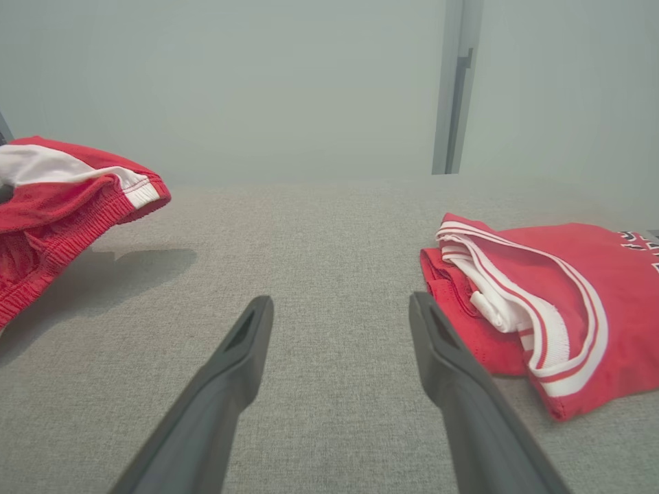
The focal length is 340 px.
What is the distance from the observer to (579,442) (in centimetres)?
17.6

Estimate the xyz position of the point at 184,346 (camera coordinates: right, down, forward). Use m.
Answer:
(-0.101, 0.069, 0.236)

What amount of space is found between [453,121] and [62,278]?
0.736 m

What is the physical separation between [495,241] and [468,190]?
0.174 m

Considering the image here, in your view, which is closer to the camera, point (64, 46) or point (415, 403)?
point (415, 403)

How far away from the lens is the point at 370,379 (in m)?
0.209

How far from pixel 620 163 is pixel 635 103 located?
0.454 ft

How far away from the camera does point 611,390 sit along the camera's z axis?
18.8 centimetres

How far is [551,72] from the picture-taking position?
2.198ft

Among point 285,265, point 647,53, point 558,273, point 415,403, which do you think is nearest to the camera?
point 415,403

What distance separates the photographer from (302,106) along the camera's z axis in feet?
2.360

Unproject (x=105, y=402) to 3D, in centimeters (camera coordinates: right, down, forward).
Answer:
(-13.9, 9.7, 20.9)

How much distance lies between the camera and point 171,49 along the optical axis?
654mm

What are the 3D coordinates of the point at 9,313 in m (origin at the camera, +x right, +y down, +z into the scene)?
(-0.222, 0.046, 0.231)

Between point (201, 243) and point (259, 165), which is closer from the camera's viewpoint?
point (201, 243)

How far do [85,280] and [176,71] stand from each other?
0.537 m

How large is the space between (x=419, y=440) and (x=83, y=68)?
85.8 centimetres

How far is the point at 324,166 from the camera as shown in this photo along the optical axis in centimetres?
79.2

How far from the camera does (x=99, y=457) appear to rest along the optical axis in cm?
18.6

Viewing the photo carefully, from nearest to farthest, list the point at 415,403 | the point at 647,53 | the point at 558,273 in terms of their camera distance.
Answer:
the point at 415,403
the point at 558,273
the point at 647,53

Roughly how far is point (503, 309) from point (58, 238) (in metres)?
0.310

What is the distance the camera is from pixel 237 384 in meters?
0.078

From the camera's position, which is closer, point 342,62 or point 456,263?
point 456,263
